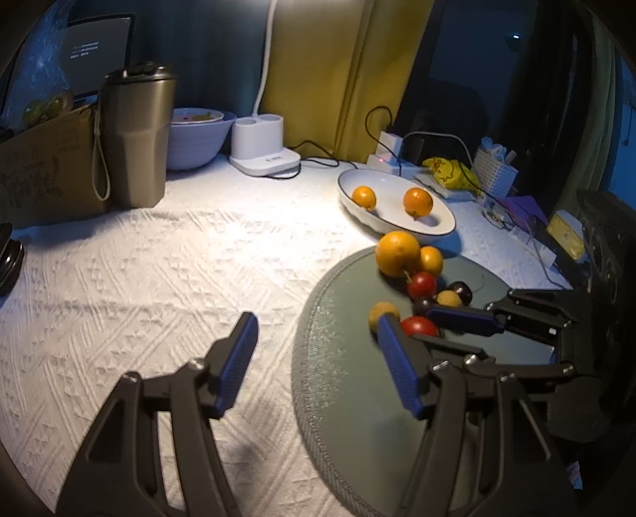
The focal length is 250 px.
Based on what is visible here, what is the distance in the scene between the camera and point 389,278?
226mm

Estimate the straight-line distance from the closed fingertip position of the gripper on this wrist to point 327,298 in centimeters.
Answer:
6.4

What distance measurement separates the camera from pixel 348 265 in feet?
0.756

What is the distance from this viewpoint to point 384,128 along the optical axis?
434 millimetres

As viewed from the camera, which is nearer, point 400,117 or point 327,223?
point 327,223

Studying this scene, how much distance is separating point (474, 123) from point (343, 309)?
774 millimetres

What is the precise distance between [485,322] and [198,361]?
164 millimetres

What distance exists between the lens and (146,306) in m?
0.148

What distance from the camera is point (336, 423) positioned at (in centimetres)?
12.0

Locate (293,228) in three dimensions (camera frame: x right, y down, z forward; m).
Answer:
(-0.024, -0.030, 0.259)

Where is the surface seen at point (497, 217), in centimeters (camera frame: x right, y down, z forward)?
(39.9, -8.8, 42.3)

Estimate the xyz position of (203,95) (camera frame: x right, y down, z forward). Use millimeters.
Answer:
(-201, -288, 330)

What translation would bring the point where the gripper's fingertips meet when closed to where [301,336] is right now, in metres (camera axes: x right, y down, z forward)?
(-0.010, 0.020, 0.032)

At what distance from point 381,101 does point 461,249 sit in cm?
31.2

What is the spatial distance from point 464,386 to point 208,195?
0.308m

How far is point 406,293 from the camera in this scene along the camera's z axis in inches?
8.46

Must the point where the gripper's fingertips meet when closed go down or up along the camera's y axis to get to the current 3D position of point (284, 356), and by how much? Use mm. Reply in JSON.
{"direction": "down", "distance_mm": 31}

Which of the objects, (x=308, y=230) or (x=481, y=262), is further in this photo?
(x=481, y=262)

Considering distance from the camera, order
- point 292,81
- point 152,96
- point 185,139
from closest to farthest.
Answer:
point 152,96 < point 185,139 < point 292,81

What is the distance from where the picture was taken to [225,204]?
0.270 metres

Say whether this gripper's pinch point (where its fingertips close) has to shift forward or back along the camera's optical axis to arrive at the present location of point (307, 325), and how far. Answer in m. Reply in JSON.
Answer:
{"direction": "forward", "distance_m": 0.040}

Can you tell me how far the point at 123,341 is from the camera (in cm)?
12.1

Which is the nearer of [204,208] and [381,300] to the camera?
[381,300]

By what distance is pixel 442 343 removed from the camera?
0.407 feet

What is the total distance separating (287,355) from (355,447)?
76 mm

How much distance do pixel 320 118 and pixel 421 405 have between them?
45.5cm

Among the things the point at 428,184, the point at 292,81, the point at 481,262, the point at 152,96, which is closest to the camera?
the point at 152,96
